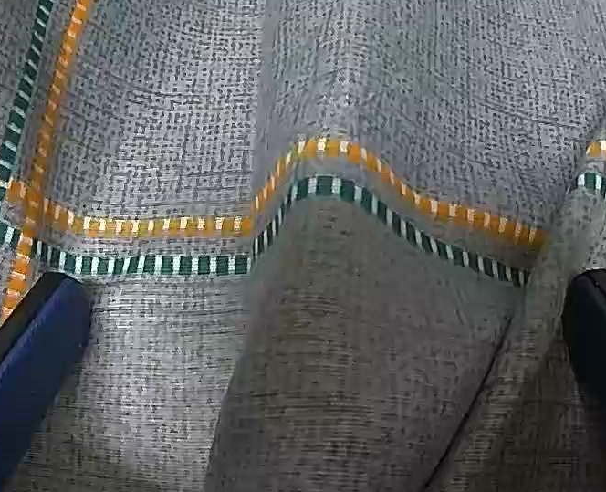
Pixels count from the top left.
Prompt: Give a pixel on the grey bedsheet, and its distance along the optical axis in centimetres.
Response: (170, 26), 14 cm

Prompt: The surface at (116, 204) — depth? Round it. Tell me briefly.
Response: Roughly 13 cm.

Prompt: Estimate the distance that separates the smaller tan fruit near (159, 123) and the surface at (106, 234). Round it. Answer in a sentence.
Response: I don't see the smaller tan fruit anywhere in the frame.

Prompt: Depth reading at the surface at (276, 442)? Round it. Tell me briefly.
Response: Roughly 9 cm.

